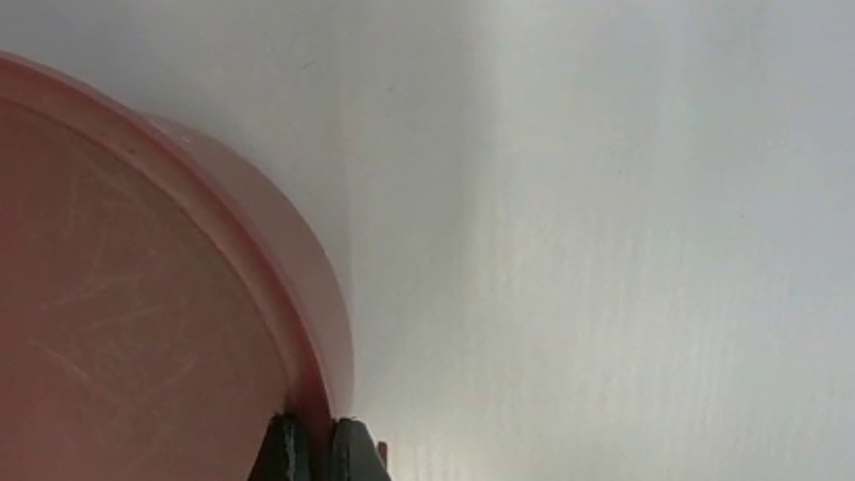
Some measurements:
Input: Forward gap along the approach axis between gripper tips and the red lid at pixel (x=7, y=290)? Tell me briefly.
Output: Around 2.1 centimeters forward.
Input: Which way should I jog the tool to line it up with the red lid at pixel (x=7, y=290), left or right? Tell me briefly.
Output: Left.
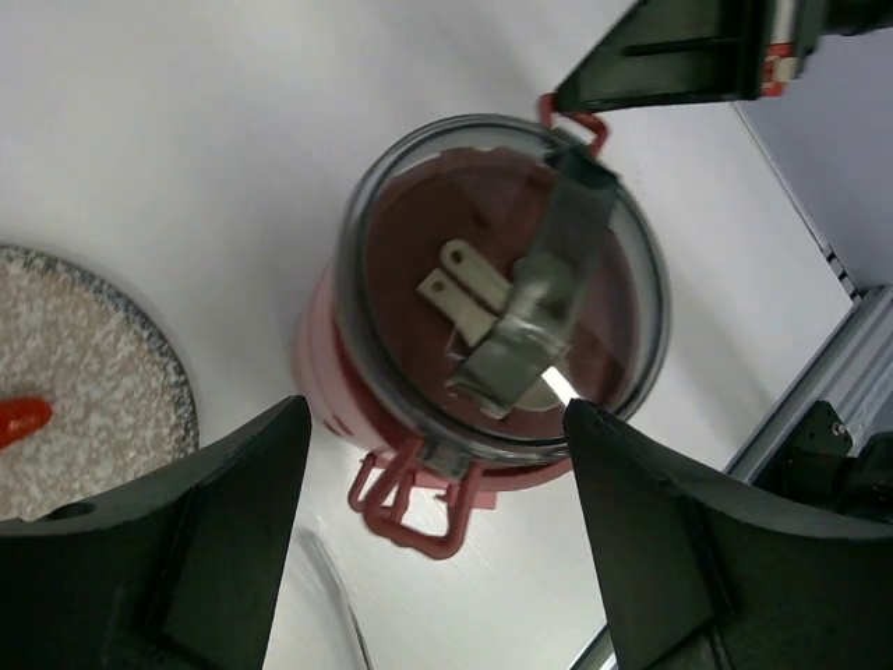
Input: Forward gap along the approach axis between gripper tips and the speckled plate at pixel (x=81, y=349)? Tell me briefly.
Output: Around 14.9 centimeters forward.
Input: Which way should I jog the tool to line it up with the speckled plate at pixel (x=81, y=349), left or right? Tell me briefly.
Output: Left.
